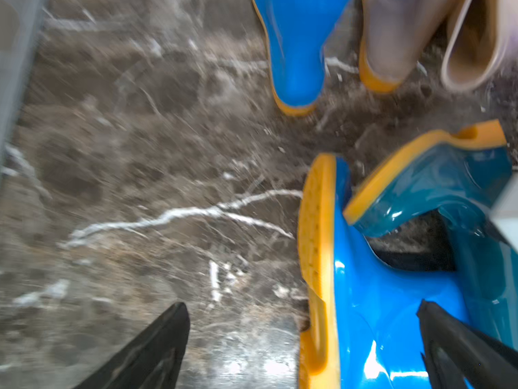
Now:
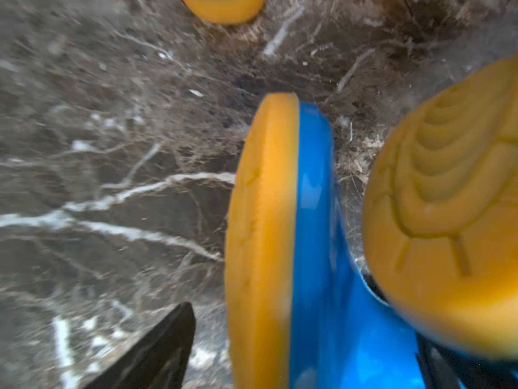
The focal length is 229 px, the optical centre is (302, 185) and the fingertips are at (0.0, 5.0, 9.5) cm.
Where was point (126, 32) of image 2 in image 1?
[249, 119]
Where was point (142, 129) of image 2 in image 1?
[255, 167]
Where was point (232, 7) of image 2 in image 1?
[300, 106]
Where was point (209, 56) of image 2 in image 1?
[288, 131]
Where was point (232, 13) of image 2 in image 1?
[300, 109]
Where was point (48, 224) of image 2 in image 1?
[211, 213]
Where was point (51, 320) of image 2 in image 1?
[208, 262]
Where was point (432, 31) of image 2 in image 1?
[409, 113]
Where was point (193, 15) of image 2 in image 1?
[281, 111]
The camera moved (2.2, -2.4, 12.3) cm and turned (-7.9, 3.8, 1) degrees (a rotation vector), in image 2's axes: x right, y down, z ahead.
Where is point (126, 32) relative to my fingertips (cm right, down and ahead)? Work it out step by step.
Same point in image 1: (249, 119)
Lens distortion: small
Corrected for the turn = (249, 119) rotated by (7.9, -3.8, -1) degrees = (228, 83)
Disparity in x = 228 - 126 = 102 px
Pixels from centre = 228 - 302 = -74 px
Depth = (focal length × move right - pixels from centre × move ahead) / disparity = (229 × 2.2 - (-74) × 12.3) / 102 = (503.8 - (-910.2)) / 102 = 1414 / 102 = 13.9 cm
Right of the camera ≈ -10.8 cm
Down from the camera ≈ -8.8 cm
From the fingertips = (right, down, depth) - fingertips = (-10.8, -8.8, 13.9) - (0.0, 5.0, 9.5) = (-10.8, -13.8, 4.4) cm
Would the fingertips close on that exact spot? no
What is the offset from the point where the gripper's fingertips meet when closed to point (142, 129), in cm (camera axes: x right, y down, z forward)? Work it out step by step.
Same point in image 1: (255, 167)
Lens distortion: small
Corrected for the turn = (255, 167) rotated by (7.9, -3.8, -1) degrees = (237, 135)
Disparity in x = 237 - 142 = 95 px
Pixels from centre = 237 - 302 = -65 px
Depth = (focal length × move right - pixels from centre × move ahead) / disparity = (229 × 2.2 - (-65) × 12.3) / 95 = (503.8 - (-799.5)) / 95 = 1303.3 / 95 = 13.7 cm
Right of the camera ≈ -9.6 cm
Down from the camera ≈ -3.2 cm
From the fingertips = (right, down, depth) - fingertips = (-9.6, -3.2, 13.7) - (0.0, 5.0, 9.5) = (-9.6, -8.2, 4.2) cm
Would the fingertips close on that exact spot? no
